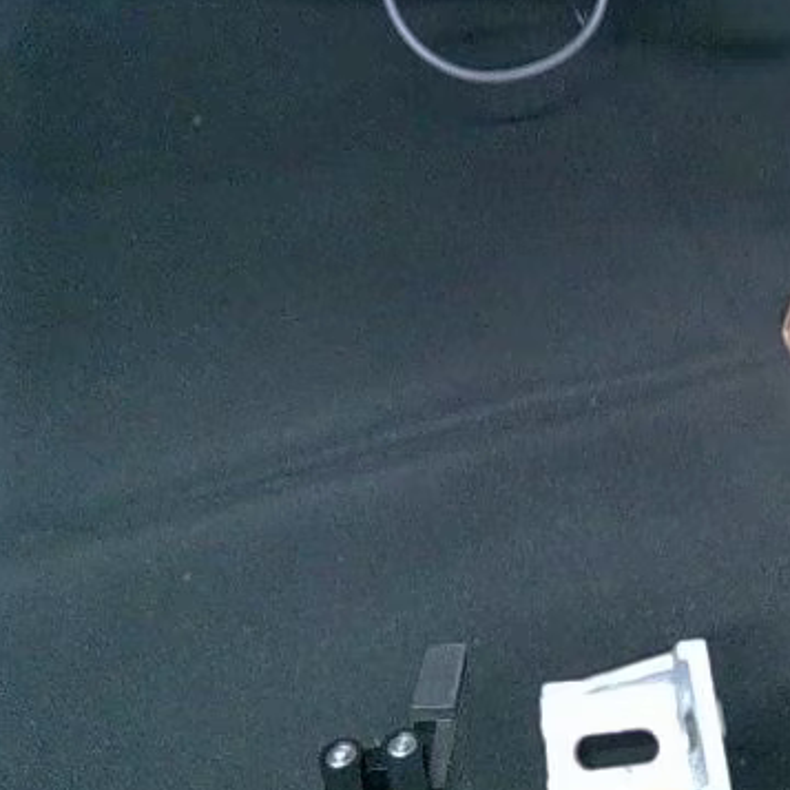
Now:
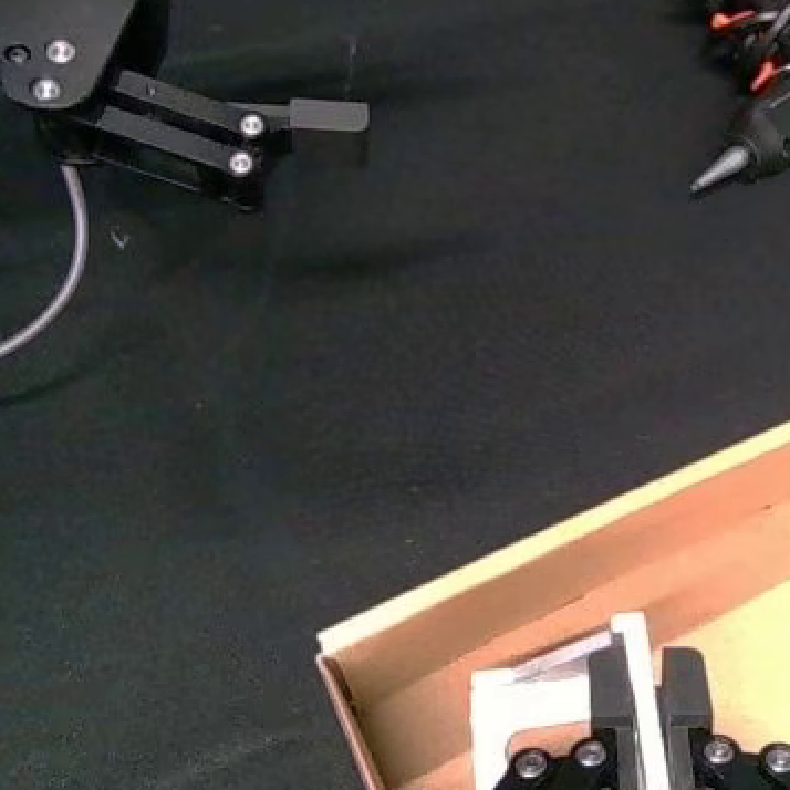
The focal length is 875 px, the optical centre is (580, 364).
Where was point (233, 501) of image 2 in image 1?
[687, 206]
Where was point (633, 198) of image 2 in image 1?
out of view
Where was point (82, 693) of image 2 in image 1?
[602, 312]
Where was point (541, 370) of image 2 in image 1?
out of view
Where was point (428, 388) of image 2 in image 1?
out of view
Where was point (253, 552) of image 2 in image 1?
[706, 240]
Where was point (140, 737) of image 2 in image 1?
[645, 344]
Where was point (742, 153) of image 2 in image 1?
out of view
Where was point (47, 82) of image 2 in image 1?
out of view
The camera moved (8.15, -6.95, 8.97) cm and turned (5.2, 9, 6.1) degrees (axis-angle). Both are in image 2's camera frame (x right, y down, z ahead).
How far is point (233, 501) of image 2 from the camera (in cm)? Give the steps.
Match in image 1: (687, 206)
Lens distortion: small
Without the rotation = (687, 206) rotated by (-5.2, -9, -6.1) degrees = (536, 285)
Disparity in x = 536 - 233 = 303 px
Pixels from centre = 536 - 580 = -44 px
Depth = (focal length · move right - pixels from centre · move ahead) / disparity = (875 · 8.15 - (-44) · 8.97) / 303 = (7131.25 - (-394.68)) / 303 = 7525.93 / 303 = 24.8 cm
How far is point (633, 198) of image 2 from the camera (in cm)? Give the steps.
Match in image 1: out of view, so can't triangulate
Estimated depth ≈ 33.9 cm
